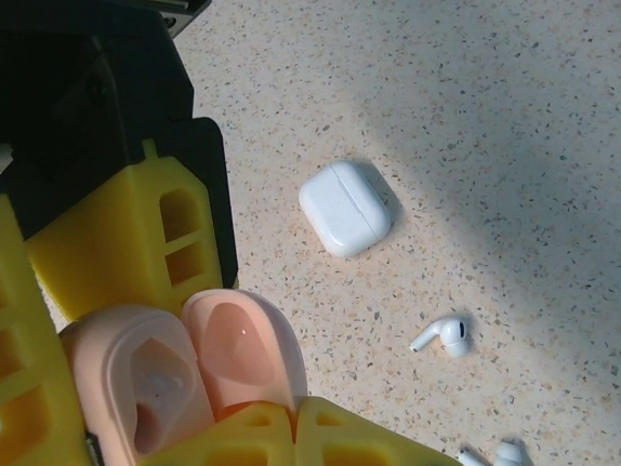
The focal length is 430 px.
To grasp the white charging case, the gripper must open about 1.7 inches.
